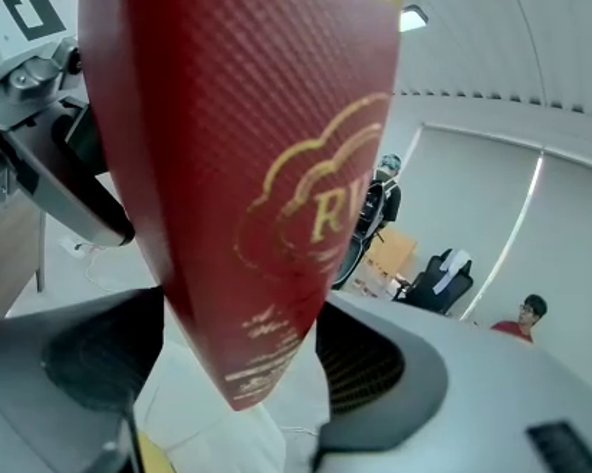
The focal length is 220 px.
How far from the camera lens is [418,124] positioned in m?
2.822

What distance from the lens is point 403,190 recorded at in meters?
3.079

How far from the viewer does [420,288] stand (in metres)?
2.374

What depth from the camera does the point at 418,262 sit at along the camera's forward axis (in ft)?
9.195

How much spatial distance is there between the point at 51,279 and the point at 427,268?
3.255 m

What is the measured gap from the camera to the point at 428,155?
282.7cm

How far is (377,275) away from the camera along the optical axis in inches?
107.19

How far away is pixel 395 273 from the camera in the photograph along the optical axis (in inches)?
104.80

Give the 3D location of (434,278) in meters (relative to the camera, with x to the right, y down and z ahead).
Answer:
(1.479, 0.480, 2.280)

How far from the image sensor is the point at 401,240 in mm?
2730

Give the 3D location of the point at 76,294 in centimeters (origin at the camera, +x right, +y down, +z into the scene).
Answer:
(-122.1, 41.7, 88.0)

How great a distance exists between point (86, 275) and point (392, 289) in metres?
3.108

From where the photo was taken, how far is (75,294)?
2.867ft

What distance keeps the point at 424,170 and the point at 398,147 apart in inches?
20.66

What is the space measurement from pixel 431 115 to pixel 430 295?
2302 mm

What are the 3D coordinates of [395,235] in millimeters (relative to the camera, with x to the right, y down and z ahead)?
(1262, 11, 2778)
